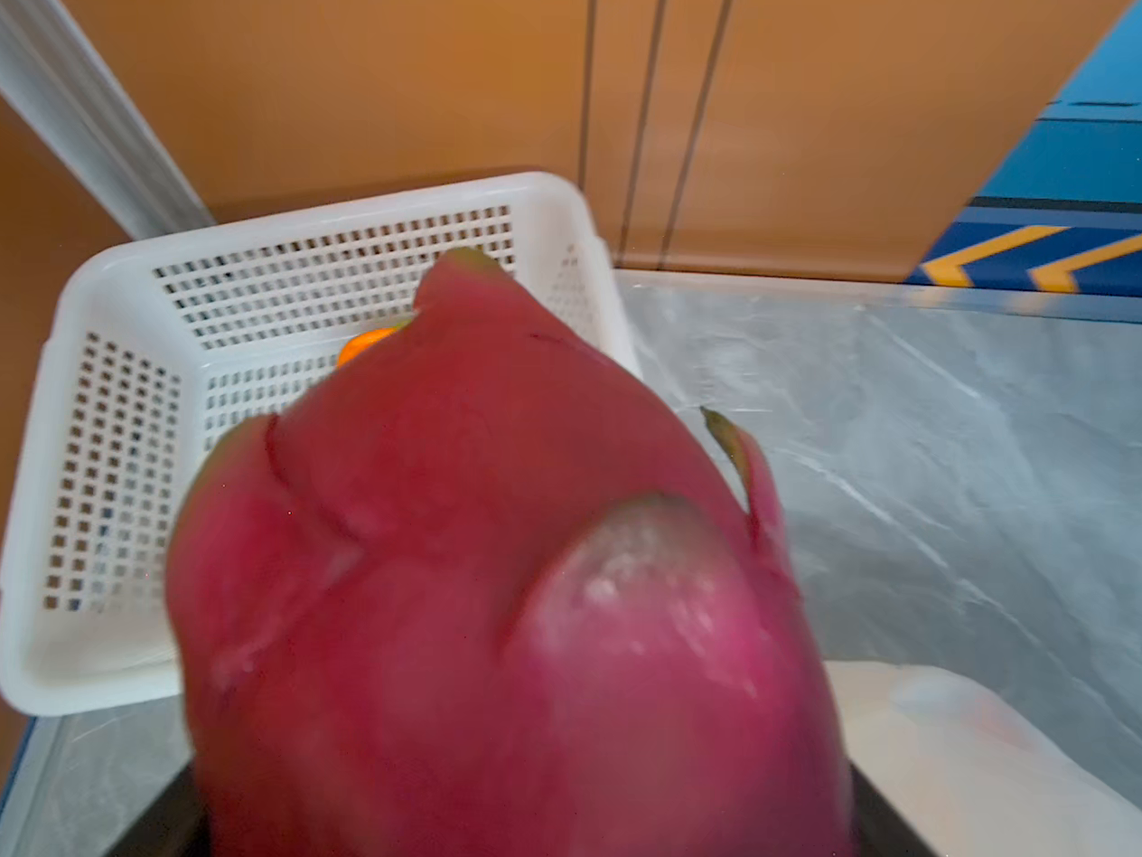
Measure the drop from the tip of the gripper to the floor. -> 31.7 centimeters
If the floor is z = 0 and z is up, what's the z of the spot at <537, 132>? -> 12.1 centimeters
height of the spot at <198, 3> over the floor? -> 20.5 centimeters
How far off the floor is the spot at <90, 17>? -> 19.6 centimeters
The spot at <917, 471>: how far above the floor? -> 0.0 centimeters
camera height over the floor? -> 42.4 centimeters
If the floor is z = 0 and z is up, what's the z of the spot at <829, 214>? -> 5.3 centimeters
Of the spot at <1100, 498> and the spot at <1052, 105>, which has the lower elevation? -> the spot at <1100, 498>
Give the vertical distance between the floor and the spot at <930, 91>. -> 15.9 centimeters
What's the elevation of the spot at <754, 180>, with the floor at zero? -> 8.5 centimeters
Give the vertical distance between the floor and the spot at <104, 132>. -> 12.9 centimeters
